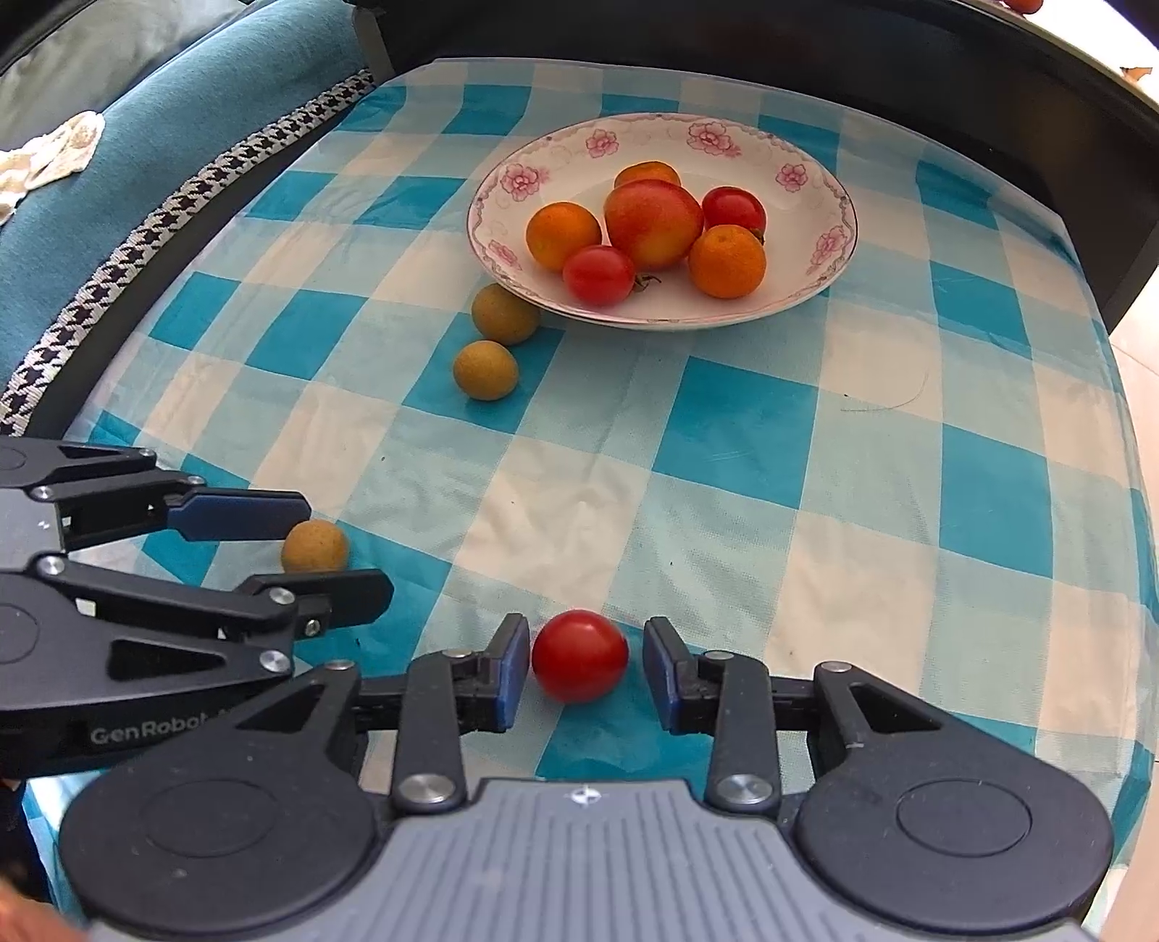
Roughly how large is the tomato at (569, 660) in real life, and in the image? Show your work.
Physical size ≈ 2.6 cm
Edge pixels: (536, 677), (622, 634)
Size in the image = √((622 − 536)² + (677 − 634)²) = 96 px
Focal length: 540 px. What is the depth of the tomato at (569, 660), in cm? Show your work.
Distance from the camera = focal length × physical size ÷ size in the image = 540 × 2.6 ÷ 96 = 14.6 cm
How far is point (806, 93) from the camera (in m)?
0.257
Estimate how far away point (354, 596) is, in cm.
15.2
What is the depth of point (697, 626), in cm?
17.0
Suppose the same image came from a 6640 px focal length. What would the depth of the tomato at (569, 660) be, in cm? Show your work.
Distance from the camera = focal length × physical size ÷ size in the image = 6640 × 2.6 ÷ 96 = 179.8 cm
